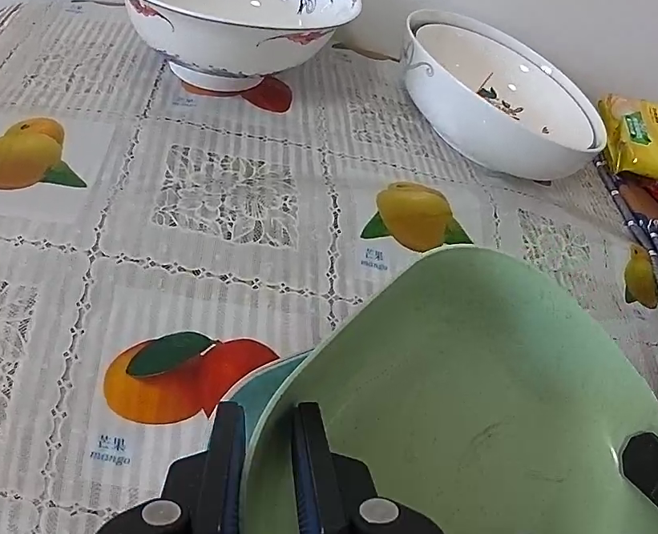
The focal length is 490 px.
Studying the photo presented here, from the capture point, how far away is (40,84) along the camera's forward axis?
0.287 metres

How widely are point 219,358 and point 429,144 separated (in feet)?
0.818

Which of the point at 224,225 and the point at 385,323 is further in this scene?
the point at 224,225

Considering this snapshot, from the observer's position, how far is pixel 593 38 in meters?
0.465

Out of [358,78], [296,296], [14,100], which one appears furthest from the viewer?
[358,78]

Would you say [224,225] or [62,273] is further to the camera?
[224,225]

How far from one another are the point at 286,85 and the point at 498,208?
0.611 feet

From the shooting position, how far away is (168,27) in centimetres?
26.1

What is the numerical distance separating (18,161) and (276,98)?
0.623ft

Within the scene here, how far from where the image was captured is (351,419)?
0.135 metres

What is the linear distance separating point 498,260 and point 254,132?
20.8 centimetres

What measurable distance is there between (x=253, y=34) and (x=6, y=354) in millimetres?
217

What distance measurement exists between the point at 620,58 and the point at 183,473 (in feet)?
2.064

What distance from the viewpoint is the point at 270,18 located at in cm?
37.8

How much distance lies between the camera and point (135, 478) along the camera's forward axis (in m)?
0.174

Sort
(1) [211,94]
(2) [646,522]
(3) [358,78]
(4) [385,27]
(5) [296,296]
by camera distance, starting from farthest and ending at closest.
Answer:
(4) [385,27] → (3) [358,78] → (1) [211,94] → (5) [296,296] → (2) [646,522]

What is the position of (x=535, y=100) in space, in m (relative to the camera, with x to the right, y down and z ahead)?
(0.206, -0.163, 0.436)

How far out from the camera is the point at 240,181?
0.286m

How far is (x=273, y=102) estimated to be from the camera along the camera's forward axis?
34.9 centimetres

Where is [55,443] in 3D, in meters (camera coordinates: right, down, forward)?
(-0.110, 0.072, 0.169)

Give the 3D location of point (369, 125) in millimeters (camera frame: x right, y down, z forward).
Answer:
(32, -108, 368)

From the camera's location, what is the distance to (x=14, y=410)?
0.170 metres

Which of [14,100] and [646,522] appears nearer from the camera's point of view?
[646,522]
